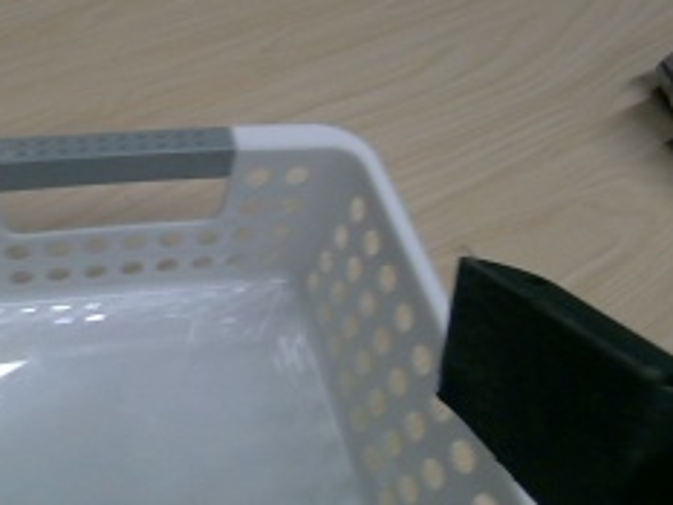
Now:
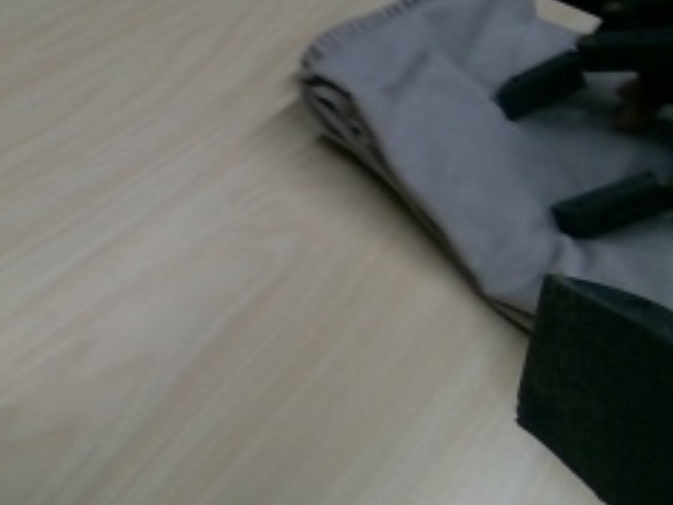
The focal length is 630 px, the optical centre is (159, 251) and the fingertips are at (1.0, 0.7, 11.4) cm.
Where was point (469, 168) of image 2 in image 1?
out of view
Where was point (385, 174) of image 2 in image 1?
out of view
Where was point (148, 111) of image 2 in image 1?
[492, 82]
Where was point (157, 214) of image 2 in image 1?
[507, 175]
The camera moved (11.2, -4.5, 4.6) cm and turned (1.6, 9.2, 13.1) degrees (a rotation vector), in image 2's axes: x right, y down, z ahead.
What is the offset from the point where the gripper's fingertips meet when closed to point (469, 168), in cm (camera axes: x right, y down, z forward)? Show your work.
Match in image 1: out of view, so can't triangulate
Depth by eye ≈ 31.1 cm
Right of the camera = (x - centre x) * depth / focal length = (469 - 159) * 31.1 / 630 = 15.3 cm
Down from the camera = (y - centre y) * depth / focal length = (168 - 251) * 31.1 / 630 = -4.1 cm
From the fingertips = (right, down, depth) - fingertips = (15.3, -4.1, 31.1) - (1.0, 0.7, 11.4) = (14.3, -4.8, 19.7) cm
Between the fingers? no
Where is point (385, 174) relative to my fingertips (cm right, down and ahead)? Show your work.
Match in image 1: out of view, so can't triangulate
Depth by eye ≈ 29.7 cm
Right of the camera = (x - centre x) * depth / focal length = (385 - 159) * 29.7 / 630 = 10.7 cm
Down from the camera = (y - centre y) * depth / focal length = (174 - 251) * 29.7 / 630 = -3.6 cm
From the fingertips = (right, down, depth) - fingertips = (10.7, -3.6, 29.7) - (1.0, 0.7, 11.4) = (9.7, -4.3, 18.3) cm
Between the fingers? no
